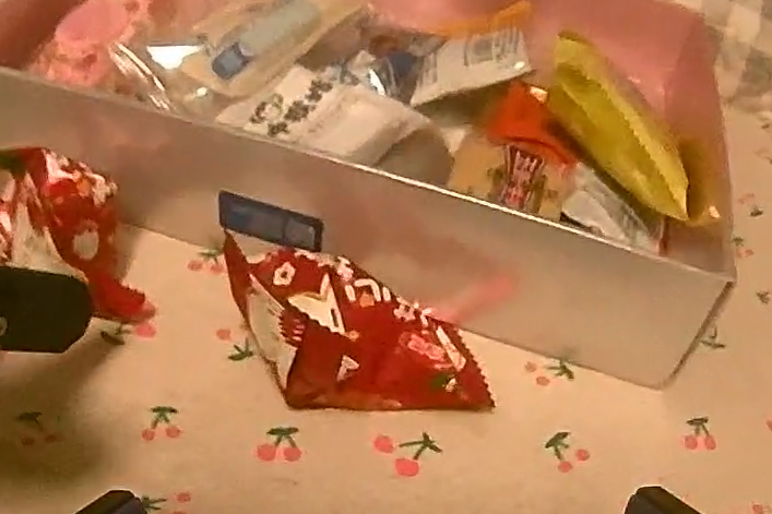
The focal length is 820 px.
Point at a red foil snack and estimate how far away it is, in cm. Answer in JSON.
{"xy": [340, 341], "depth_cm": 19.2}
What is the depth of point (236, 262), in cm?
21.0
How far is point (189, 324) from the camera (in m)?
0.228
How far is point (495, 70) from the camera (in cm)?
30.7
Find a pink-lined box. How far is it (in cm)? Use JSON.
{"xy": [546, 286], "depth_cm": 22.2}
